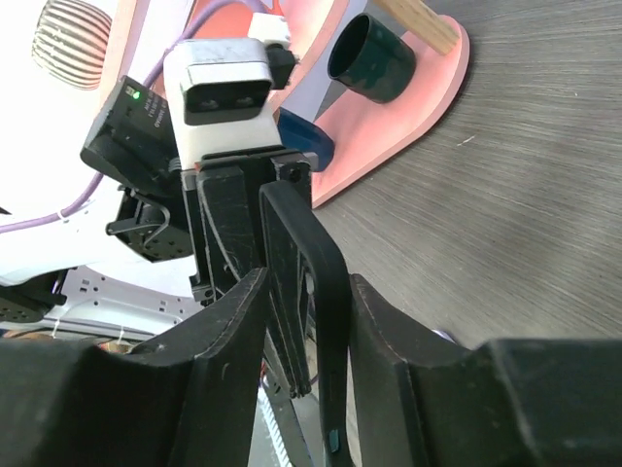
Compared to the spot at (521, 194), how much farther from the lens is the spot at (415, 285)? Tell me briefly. By about 8 centimetres.
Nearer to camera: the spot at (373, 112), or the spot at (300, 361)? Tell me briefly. Closer: the spot at (300, 361)
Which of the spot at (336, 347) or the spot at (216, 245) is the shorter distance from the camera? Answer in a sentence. The spot at (336, 347) is in front.
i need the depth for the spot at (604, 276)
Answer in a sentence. That's 27 centimetres.
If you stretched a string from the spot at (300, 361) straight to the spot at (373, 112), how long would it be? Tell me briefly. roughly 44 centimetres
